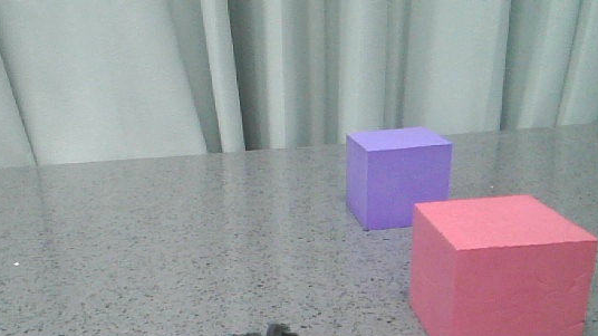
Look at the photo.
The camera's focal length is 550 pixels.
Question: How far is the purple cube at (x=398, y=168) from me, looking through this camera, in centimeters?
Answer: That's 38.4 cm.

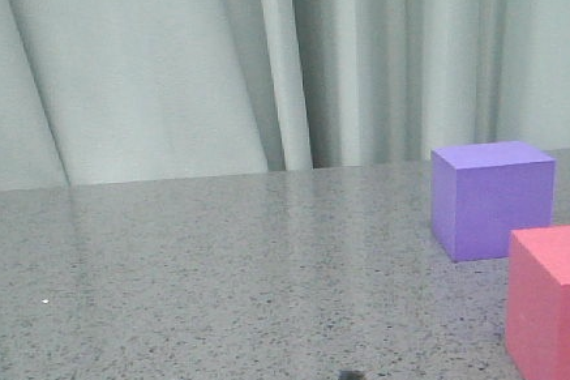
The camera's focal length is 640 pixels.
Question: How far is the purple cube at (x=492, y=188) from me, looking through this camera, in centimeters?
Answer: That's 38.4 cm.

